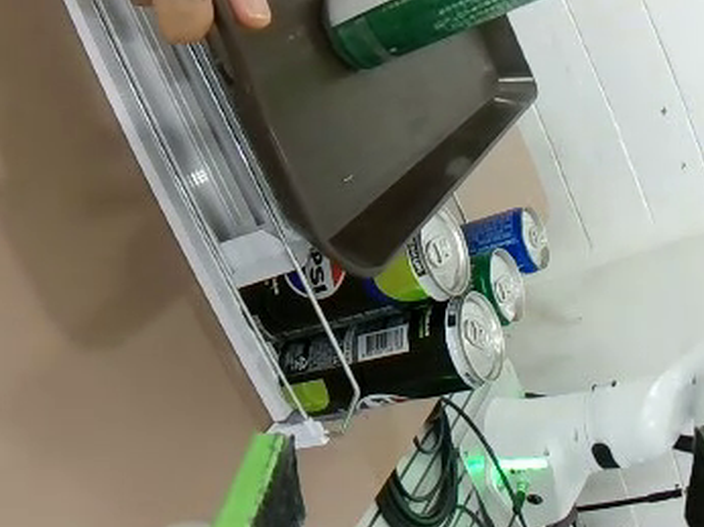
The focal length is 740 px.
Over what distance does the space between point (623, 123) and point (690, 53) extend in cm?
26.5

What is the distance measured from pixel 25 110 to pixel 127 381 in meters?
0.157

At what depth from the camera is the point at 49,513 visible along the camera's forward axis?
32.8 centimetres

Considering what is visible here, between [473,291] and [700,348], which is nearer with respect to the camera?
[473,291]

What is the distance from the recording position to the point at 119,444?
0.373 meters

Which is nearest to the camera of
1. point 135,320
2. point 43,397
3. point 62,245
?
point 43,397

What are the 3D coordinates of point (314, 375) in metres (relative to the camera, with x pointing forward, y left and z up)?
(0.448, 0.023, -0.069)

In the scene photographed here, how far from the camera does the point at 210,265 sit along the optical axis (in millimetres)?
446

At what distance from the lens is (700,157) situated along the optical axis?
1.766m

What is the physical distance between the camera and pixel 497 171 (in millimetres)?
899

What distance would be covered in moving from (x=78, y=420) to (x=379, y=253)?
0.578ft

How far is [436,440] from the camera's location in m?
0.901

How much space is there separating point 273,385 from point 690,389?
0.608 metres

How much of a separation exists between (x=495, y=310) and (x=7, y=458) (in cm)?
28.1

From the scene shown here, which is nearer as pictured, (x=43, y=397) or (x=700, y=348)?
(x=43, y=397)

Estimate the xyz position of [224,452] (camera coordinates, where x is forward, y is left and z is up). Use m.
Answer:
(0.433, 0.077, -0.115)

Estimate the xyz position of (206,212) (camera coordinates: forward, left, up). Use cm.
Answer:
(46.0, 9.2, 3.2)

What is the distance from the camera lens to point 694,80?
1.699 metres

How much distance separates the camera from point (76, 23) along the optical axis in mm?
406

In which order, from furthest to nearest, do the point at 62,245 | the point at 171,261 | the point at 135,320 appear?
the point at 171,261, the point at 135,320, the point at 62,245

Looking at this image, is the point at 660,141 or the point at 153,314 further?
the point at 660,141

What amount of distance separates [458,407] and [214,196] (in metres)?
0.569

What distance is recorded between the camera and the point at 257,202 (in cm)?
49.4
